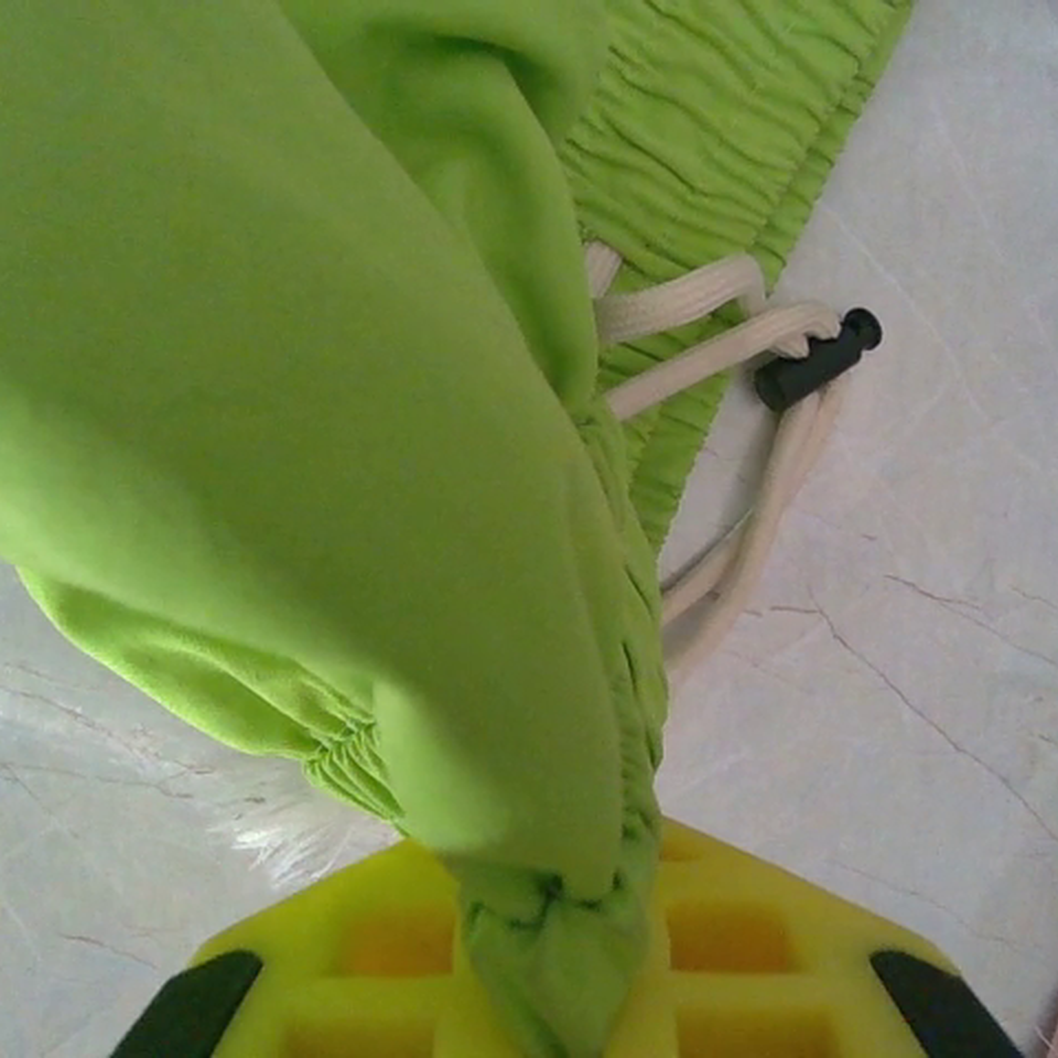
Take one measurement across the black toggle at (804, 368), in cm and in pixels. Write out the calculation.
True size ≈ 2.6 cm
Endpoints: (758, 397), (878, 322)
Apparent size = sqrt((878 - 758)^2 + (397 - 322)^2) = 142 px
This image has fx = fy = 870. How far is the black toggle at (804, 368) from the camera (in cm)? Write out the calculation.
Distance from the camera = focal length * true size / apparent size = 870 * 2.6 / 142 = 15.9 cm
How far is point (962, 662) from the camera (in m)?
0.176
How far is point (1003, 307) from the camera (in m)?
0.164
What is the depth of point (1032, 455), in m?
0.170
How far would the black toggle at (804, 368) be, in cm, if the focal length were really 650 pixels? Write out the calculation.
Distance from the camera = focal length * true size / apparent size = 650 * 2.6 / 142 = 11.9 cm
